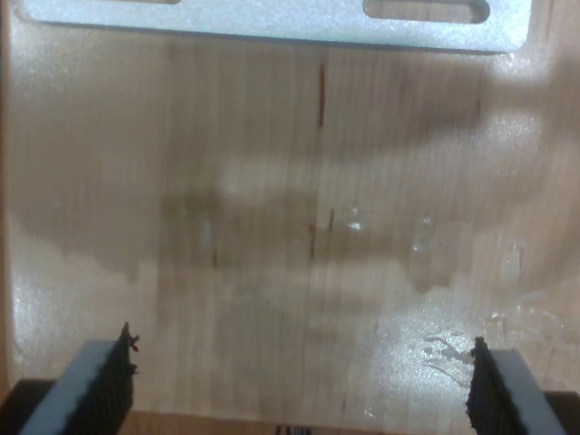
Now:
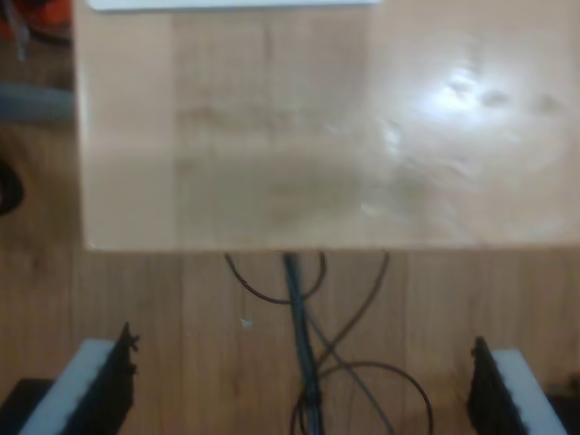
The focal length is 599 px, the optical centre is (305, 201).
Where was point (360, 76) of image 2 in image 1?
[467, 167]
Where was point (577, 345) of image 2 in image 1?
out of view
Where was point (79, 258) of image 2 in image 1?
hidden
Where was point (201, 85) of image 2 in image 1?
[206, 158]
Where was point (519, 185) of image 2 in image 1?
out of view
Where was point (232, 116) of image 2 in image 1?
[251, 211]
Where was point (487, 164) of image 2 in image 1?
out of view
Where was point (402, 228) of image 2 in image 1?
hidden
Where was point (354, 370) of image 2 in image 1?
hidden
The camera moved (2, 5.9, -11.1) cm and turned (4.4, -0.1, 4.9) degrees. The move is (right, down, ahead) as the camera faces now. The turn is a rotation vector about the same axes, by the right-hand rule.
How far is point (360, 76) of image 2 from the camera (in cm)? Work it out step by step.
Same point in image 1: (467, 167)
Lens distortion: small
Without the rotation = (467, 167) rotated by (-4.4, 0.1, -4.9) degrees = (466, 199)
Shift in y = 199 - 76 = 123 px
Pixels from centre = 199 - 201 = -2 px
Depth = (focal length · move down - pixels from centre · move ahead) / shift = (599 · 5.9 - (-2) · (-11.1)) / 123 = (3534.1 - 22.2) / 123 = 3511.9 / 123 = 28.6 cm
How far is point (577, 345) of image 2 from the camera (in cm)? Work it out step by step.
Same point in image 1: out of view, so can't triangulate
Estimated depth ≈ 62.0 cm
